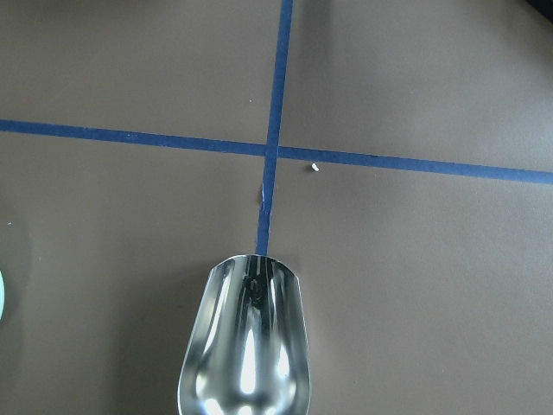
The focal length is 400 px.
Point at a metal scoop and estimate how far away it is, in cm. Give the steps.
Location: (246, 358)
Edge pixels: (191, 335), (305, 335)
Size in the image = 305 − 191 = 114 px
Physical size ≈ 9.0 cm
Distance from the camera = focal length × physical size / size in the image = 400 × 9.0 / 114 = 31.6 cm
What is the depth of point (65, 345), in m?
0.332
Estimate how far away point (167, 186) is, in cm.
34.0
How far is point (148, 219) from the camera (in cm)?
33.8
